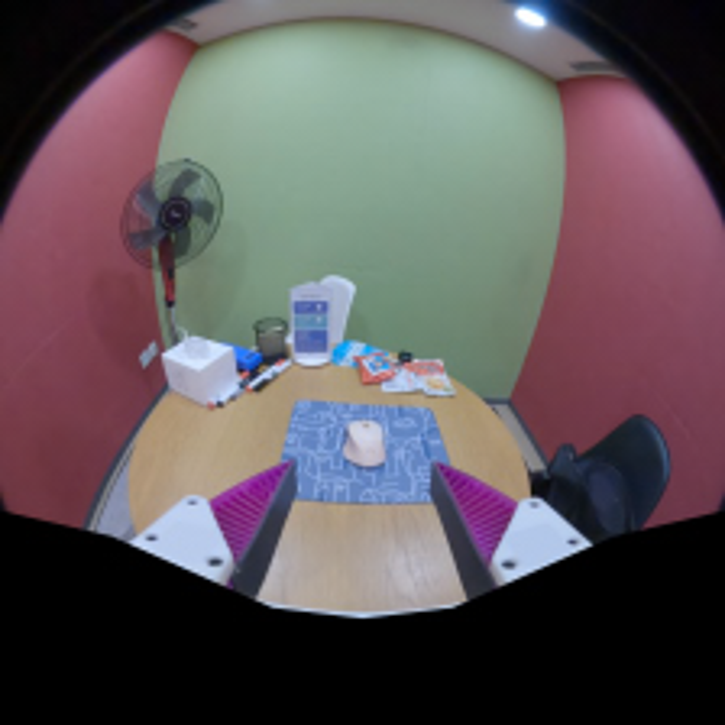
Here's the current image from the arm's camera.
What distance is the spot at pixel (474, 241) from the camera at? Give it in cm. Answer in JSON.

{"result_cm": 134.3}

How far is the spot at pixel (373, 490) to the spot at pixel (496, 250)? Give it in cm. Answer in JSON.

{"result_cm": 144.9}

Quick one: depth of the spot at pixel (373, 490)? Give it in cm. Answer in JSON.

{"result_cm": 42.0}

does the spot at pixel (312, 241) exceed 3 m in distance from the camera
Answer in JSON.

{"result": false}

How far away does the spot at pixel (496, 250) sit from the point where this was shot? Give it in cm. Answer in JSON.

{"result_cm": 136.6}

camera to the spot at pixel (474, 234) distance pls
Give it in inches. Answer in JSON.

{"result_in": 52.2}

